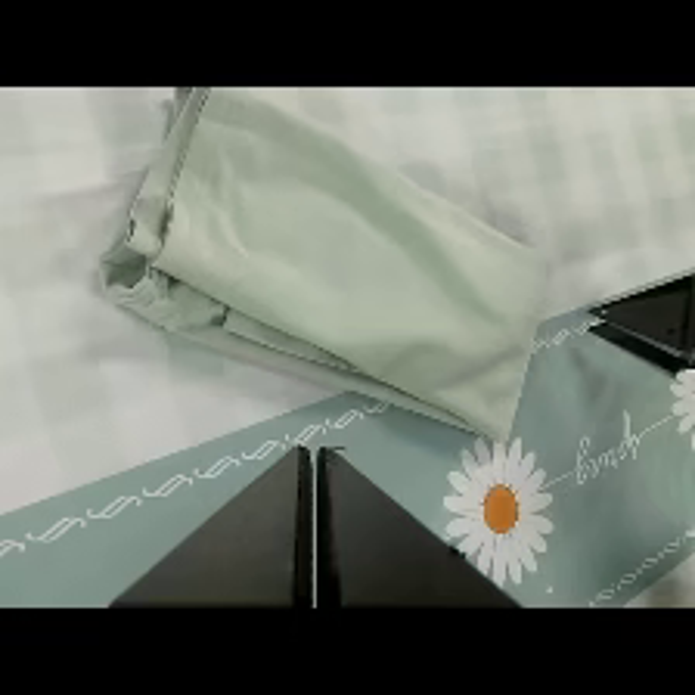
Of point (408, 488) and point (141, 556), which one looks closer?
point (141, 556)

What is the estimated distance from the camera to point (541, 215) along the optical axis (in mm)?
671

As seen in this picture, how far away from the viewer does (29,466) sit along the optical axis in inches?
16.47

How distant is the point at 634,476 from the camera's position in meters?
0.696

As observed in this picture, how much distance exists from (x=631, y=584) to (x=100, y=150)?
1.884 feet

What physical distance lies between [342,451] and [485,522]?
146 mm

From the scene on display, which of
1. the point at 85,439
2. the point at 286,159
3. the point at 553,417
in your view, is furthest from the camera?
the point at 553,417

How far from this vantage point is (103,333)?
17.73 inches

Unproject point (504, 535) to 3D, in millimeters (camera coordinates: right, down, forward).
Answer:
(145, 141, 598)

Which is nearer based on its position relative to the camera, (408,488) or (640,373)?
(408,488)

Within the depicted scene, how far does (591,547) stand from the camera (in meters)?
0.651

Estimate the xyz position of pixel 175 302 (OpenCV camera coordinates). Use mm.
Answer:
(-95, -36, 477)

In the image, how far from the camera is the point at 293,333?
510 mm

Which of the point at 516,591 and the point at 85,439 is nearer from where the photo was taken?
the point at 85,439

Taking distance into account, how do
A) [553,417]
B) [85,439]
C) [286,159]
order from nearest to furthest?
1. [85,439]
2. [286,159]
3. [553,417]

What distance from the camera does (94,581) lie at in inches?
16.88

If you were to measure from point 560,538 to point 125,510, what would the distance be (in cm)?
37.6

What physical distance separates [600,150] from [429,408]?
0.343 meters

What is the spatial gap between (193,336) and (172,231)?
6.9 cm

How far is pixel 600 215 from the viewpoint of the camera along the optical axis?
28.20 inches

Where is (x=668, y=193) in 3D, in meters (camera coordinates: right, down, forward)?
(0.362, -0.174, 0.781)

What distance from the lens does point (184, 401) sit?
0.472 m

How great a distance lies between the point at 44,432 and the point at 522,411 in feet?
1.263
